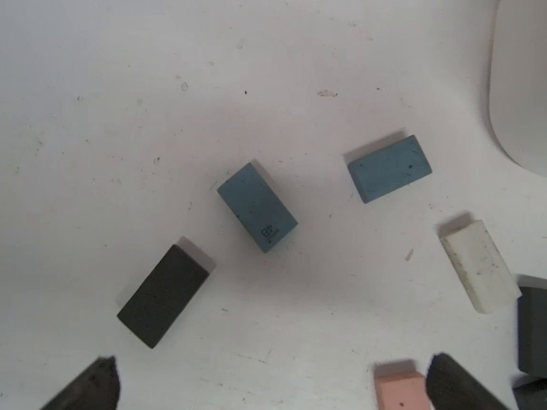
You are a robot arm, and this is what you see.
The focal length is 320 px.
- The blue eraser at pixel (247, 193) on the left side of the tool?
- yes
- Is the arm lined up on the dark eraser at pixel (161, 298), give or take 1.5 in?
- no
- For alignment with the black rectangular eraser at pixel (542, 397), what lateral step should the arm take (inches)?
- right by 5.7 in
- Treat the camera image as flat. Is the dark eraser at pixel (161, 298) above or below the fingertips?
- above
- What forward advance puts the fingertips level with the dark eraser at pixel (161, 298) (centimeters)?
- 6.4 cm
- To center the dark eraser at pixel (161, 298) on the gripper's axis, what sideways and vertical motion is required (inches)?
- left by 2.2 in; down by 1.4 in
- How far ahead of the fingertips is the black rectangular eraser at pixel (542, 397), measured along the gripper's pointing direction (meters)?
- 0.042 m
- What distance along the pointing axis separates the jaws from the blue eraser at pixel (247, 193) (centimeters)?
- 10.0 cm
